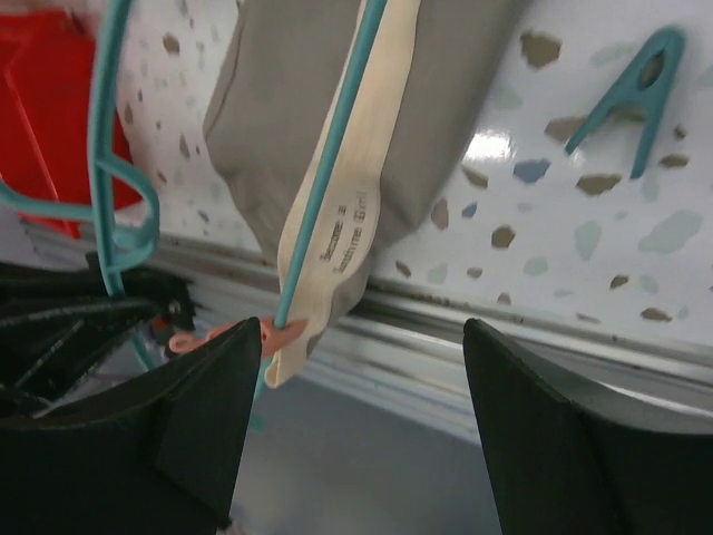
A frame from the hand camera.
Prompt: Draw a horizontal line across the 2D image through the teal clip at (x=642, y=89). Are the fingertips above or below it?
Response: The fingertips appear below the teal clip at (x=642, y=89) in the 2D image.

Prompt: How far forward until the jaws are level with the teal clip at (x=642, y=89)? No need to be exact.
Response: Roughly 9 centimeters ahead of the tips.

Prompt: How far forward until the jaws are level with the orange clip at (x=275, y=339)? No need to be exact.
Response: Roughly 6 centimeters ahead of the tips.

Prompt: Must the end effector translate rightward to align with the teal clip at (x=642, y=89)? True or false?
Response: True

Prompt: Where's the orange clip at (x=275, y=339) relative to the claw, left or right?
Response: Going by the photo, left.

